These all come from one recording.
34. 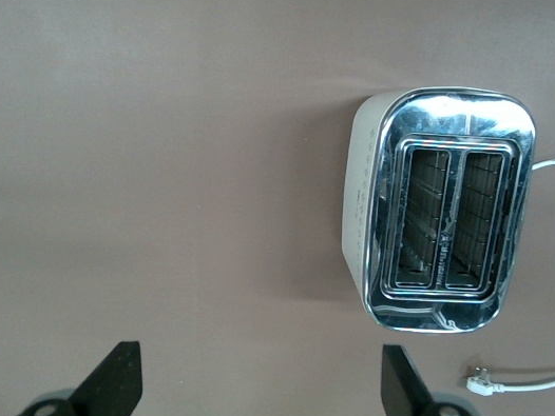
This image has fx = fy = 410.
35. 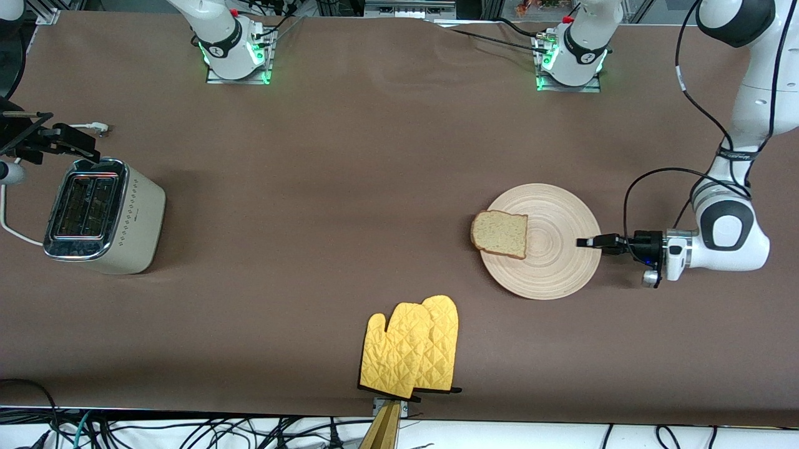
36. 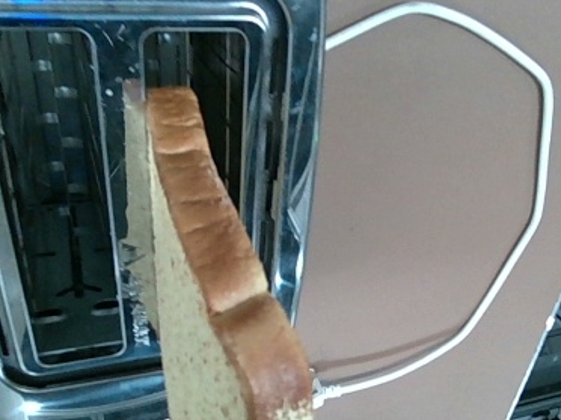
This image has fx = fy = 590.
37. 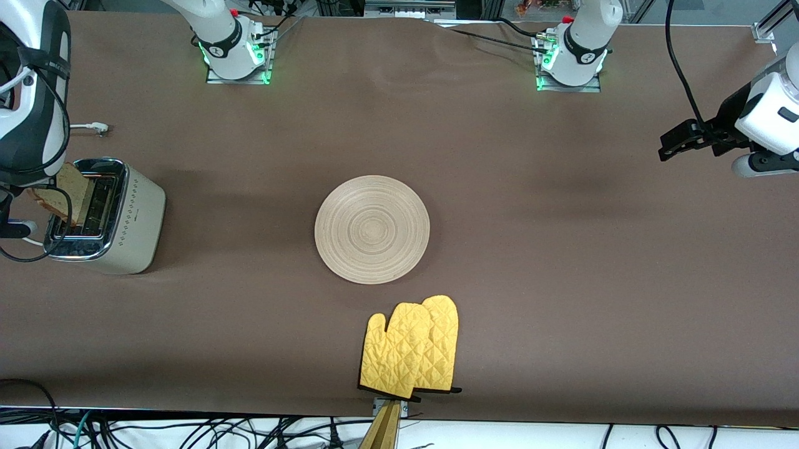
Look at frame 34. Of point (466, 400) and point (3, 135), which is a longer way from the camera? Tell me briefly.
Point (466, 400), by depth.
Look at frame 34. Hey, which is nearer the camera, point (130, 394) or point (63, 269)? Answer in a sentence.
It's point (130, 394).
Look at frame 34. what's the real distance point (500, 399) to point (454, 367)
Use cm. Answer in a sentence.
It comes to 10.5 centimetres.
